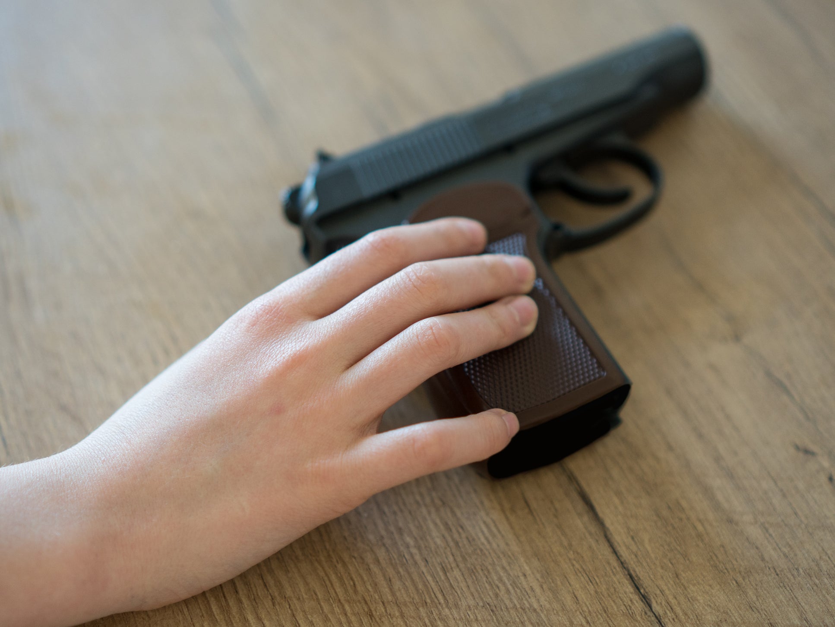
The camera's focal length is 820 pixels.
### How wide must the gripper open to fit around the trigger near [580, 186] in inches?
0.3 inches, roughly.

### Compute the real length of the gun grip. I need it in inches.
Around 3.0 inches long.

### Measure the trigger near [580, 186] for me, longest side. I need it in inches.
Roughly 1.2 inches at its longest.

